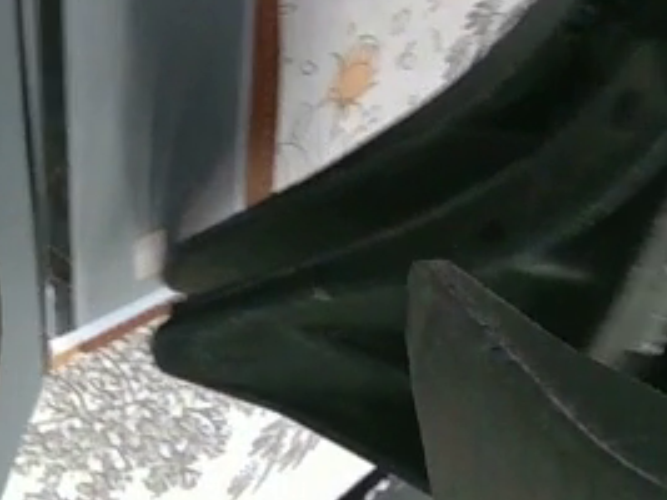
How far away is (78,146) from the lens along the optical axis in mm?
212

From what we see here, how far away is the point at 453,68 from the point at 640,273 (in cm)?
16.4

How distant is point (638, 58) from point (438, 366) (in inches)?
2.79

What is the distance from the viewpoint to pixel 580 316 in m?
0.192

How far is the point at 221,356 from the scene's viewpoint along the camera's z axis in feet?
0.727

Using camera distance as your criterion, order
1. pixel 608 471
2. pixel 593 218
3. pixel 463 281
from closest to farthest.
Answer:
1. pixel 608 471
2. pixel 463 281
3. pixel 593 218

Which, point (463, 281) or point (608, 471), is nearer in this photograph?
point (608, 471)

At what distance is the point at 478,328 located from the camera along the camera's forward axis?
0.379 ft

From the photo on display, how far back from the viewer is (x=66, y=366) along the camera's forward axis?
24.2 centimetres

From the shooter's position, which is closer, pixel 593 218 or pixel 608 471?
pixel 608 471

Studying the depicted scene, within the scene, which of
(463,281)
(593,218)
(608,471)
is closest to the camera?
(608,471)

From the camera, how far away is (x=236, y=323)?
21.5cm

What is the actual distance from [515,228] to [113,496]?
5.59 inches

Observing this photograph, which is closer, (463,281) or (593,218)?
(463,281)

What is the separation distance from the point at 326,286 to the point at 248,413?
4.46 inches

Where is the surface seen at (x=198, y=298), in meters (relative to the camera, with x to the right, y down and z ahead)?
(-0.028, 0.010, 0.221)

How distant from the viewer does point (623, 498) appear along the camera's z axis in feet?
0.250

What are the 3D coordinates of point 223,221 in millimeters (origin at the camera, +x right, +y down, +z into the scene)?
(-27, -7, 259)

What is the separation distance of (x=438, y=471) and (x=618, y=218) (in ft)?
0.221

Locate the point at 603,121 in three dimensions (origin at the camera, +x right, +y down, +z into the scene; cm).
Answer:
(4.3, -2.1, 17.7)

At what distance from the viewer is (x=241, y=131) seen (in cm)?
25.2

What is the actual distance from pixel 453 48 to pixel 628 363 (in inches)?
6.24

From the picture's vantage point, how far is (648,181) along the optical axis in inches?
6.87
